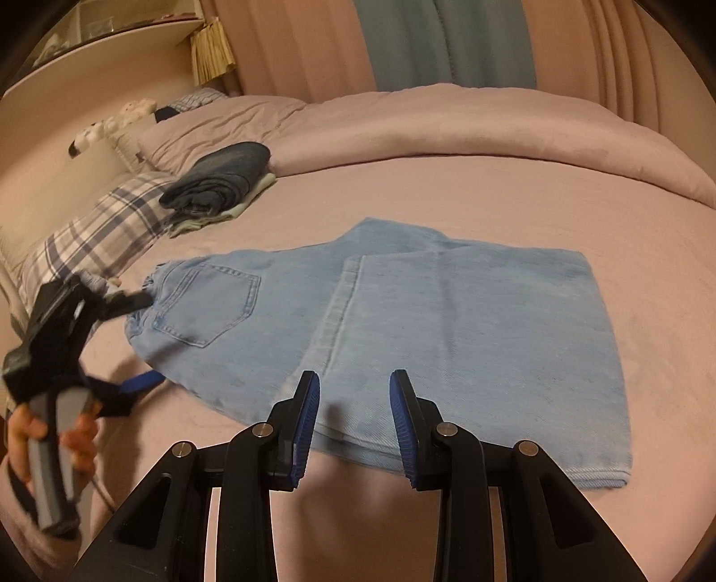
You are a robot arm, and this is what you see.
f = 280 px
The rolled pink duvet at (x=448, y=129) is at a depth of 0.440 m.
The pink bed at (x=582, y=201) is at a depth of 0.278 m.
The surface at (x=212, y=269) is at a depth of 0.266 m.
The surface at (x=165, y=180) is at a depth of 0.638 m.
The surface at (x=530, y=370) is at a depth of 0.137 m.
